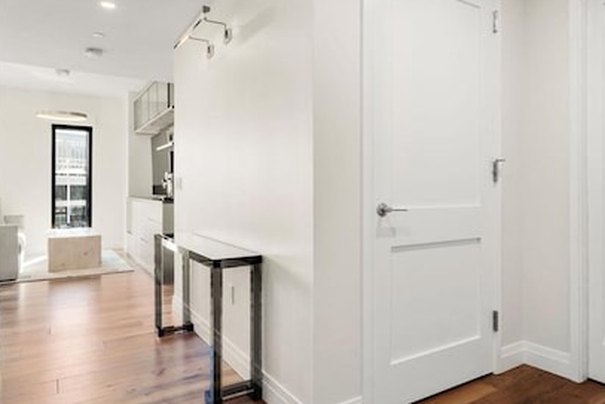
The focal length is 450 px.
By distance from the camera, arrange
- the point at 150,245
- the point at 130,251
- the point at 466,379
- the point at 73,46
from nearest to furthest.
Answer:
the point at 466,379 < the point at 73,46 < the point at 150,245 < the point at 130,251

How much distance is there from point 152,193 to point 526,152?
6658 mm

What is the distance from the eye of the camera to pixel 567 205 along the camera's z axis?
2.46 meters

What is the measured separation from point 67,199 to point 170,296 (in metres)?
4.38

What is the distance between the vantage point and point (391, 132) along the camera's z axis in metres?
2.19

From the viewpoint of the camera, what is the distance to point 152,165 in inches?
318

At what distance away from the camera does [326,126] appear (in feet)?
6.52

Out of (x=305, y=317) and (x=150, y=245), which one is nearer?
(x=305, y=317)

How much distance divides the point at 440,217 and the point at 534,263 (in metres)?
0.83

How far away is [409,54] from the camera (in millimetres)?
2228

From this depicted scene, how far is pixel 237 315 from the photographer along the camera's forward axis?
2929 millimetres

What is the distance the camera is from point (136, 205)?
7.14 m

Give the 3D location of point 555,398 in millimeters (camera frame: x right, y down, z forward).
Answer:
(1328, 1036, 2254)

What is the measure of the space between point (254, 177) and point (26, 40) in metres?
2.95

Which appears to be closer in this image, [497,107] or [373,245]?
[373,245]

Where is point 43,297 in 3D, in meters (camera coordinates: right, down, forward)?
(-2.55, 0.95, 4.98)

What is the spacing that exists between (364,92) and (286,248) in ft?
2.73

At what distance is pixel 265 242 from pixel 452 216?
1018 millimetres

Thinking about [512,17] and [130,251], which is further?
[130,251]

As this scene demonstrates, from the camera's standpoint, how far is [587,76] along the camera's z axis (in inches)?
93.5

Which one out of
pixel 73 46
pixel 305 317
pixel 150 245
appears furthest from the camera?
pixel 150 245

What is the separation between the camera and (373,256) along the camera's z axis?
2.14m

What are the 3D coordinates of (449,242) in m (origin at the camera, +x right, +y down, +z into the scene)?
(0.81, 0.22, 2.41)
